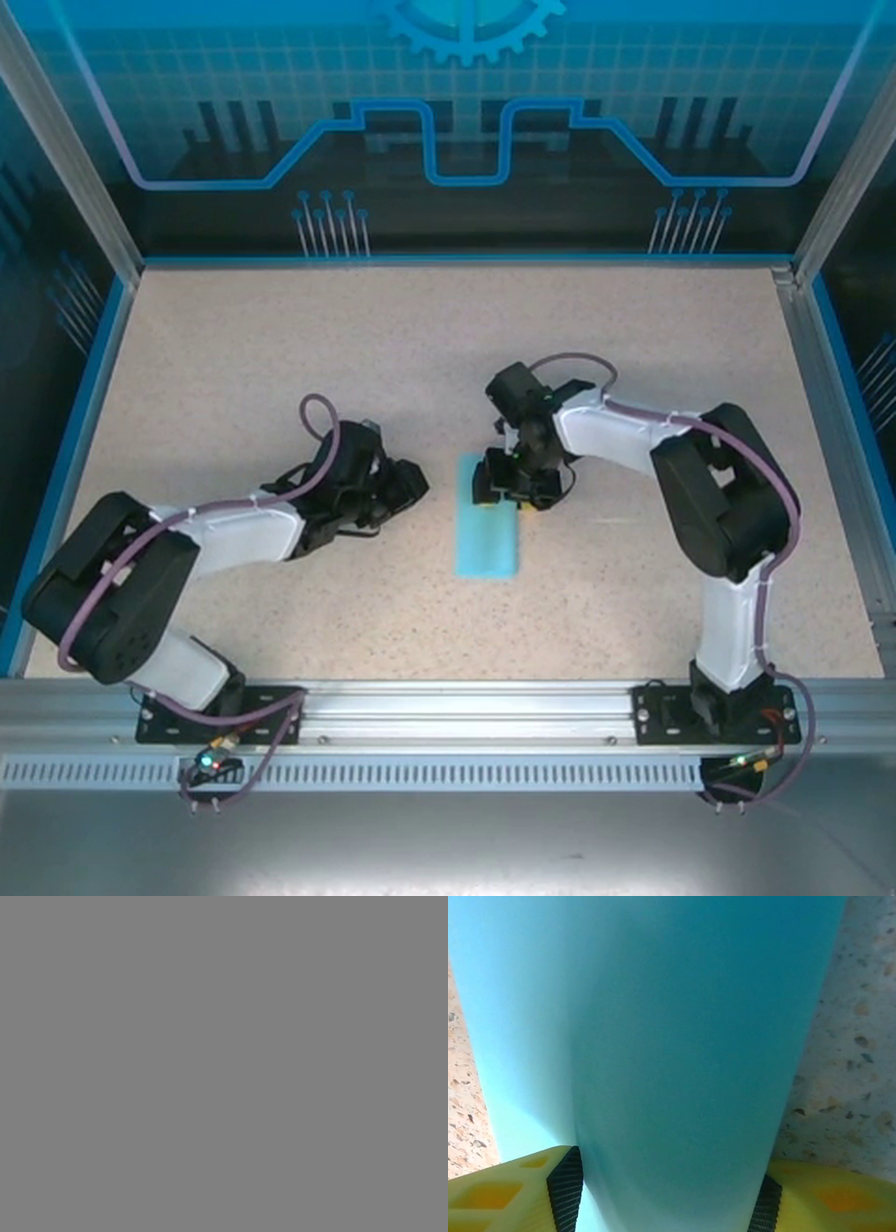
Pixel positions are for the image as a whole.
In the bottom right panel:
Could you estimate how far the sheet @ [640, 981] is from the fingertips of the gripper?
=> 5.1 cm.
